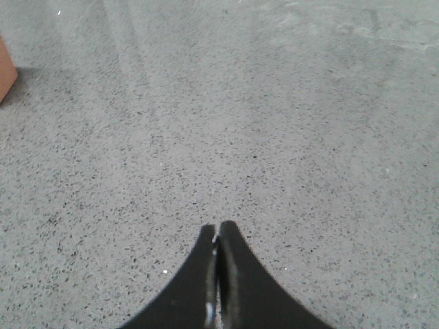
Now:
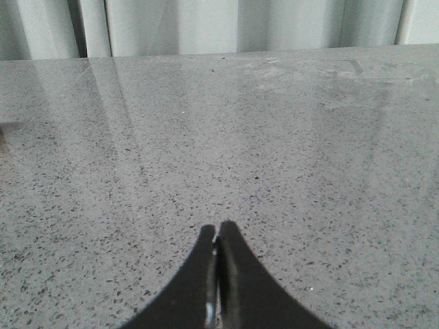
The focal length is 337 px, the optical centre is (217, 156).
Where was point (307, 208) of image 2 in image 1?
[294, 192]
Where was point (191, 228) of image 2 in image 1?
[194, 205]
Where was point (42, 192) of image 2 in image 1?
[65, 156]
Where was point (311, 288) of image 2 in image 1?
[285, 268]
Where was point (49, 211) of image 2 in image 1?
[72, 177]
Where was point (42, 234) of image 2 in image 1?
[69, 200]
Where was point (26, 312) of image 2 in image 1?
[63, 271]
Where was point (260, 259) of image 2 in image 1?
[248, 240]
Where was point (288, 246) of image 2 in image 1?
[272, 229]
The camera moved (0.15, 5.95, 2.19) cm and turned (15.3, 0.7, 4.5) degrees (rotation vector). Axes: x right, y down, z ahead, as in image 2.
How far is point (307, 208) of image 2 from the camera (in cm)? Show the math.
Same point in image 1: (294, 192)
Lens distortion: small
Corrected for the turn = (294, 192) rotated by (-15.3, -0.7, -4.5) degrees = (301, 281)
Parallax in y = 281 - 208 = 73 px
Pixels from centre = 281 - 156 = 125 px
Depth = (focal length * move down - pixels from centre * move ahead) / parallax = (337 * 5.95 - 125 * 2.19) / 73 = (2005.15 - 273.75) / 73 = 1731.4 / 73 = 23.7 cm
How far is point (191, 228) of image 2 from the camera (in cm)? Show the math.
Same point in image 1: (194, 205)
Lens distortion: small
Corrected for the turn = (194, 205) rotated by (-15.3, -0.7, -4.5) degrees = (196, 305)
Parallax in y = 305 - 228 = 77 px
Pixels from centre = 305 - 156 = 149 px
Depth = (focal length * move down - pixels from centre * move ahead) / parallax = (337 * 5.95 - 149 * 2.19) / 77 = (2005.15 - 326.31) / 77 = 1678.84 / 77 = 21.8 cm
